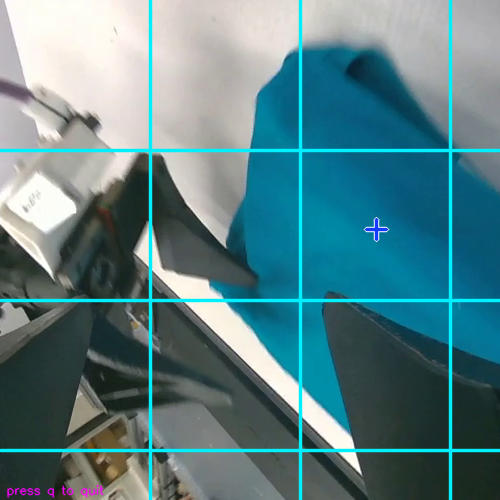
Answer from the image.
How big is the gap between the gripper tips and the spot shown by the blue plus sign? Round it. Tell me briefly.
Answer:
The spot shown by the blue plus sign sits 4 inches from the gripper's fingertips.
